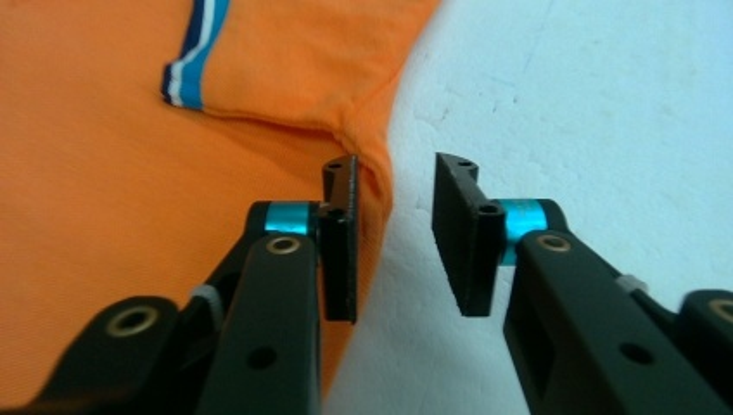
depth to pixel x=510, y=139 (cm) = 14.5
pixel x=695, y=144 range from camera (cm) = 14.5
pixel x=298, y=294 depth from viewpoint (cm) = 6.2
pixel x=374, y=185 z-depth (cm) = 12.6
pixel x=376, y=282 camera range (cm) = 11.9
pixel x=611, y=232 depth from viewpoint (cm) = 12.7
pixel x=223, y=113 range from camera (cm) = 14.4
